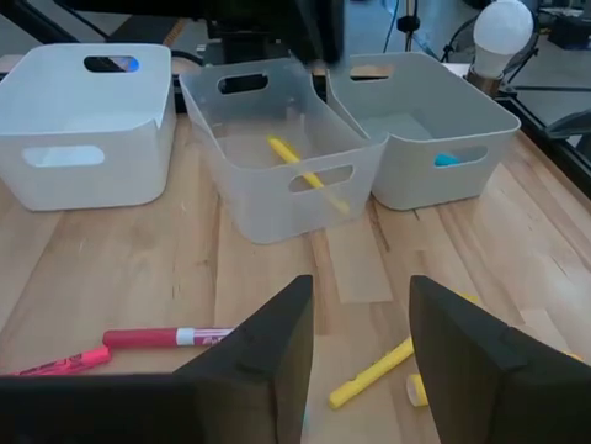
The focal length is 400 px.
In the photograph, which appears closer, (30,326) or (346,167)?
(30,326)

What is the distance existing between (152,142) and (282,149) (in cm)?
14.3

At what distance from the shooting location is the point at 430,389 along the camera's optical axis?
87mm

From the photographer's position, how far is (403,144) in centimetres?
32.7

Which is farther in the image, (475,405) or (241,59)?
(241,59)

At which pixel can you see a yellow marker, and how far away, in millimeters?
(312, 178), 326 millimeters

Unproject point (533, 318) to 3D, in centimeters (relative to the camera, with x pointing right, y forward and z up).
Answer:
(18.2, 29.1, -7.4)

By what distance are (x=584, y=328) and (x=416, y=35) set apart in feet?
3.312

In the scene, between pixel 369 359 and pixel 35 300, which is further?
pixel 35 300

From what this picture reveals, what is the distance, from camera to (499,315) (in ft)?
0.963

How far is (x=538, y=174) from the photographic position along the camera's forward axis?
0.436 m

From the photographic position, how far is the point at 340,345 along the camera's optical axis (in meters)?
0.273

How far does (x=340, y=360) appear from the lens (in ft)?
0.870

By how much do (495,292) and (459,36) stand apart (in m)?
2.623

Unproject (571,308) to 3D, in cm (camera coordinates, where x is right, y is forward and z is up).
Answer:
(21.9, 29.8, -6.9)

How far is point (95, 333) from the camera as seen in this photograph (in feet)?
0.918

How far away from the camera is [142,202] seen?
1.234 feet

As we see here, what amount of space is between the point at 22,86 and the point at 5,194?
0.103 meters
